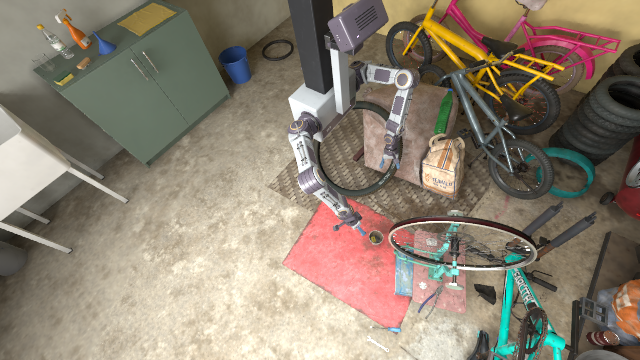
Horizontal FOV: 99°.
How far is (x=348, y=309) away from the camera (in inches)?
64.04

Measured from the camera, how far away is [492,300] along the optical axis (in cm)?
155.6

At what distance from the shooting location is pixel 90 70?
1756mm

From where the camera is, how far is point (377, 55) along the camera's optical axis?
2806mm

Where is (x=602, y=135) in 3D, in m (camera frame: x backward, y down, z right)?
(-1.644, -0.265, 1.683)

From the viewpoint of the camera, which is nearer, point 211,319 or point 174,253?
point 211,319

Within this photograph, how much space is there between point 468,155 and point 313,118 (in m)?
1.452

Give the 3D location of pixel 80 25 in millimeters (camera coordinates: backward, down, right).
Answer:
(-1938, -1085, -1682)

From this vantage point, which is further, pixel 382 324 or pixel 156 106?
pixel 156 106

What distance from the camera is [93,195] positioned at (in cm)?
232.0

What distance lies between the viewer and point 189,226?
2.050 m

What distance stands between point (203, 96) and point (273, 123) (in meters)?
0.664

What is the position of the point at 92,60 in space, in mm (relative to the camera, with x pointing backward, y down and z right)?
(-1816, -787, -1498)

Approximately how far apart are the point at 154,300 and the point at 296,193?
3.824 ft

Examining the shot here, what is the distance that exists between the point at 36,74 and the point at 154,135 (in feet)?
2.541

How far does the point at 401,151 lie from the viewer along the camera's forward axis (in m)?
1.782

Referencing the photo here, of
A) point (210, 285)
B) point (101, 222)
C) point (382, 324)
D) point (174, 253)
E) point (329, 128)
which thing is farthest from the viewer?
point (101, 222)

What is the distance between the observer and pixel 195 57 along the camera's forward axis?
7.341 ft

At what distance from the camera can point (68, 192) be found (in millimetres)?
2372

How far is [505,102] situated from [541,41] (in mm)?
747

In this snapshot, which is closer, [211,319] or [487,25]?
[211,319]

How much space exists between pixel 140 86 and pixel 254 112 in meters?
0.908

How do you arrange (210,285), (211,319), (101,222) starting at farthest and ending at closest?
(101,222)
(210,285)
(211,319)
